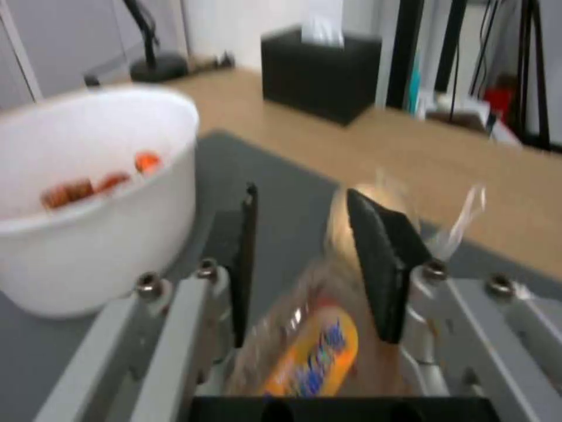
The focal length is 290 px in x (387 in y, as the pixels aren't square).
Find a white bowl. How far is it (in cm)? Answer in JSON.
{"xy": [75, 257], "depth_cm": 21.5}
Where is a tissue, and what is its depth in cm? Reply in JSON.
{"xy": [319, 31], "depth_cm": 53.2}
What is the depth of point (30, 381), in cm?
22.1
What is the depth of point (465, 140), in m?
0.458
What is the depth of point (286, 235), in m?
0.318
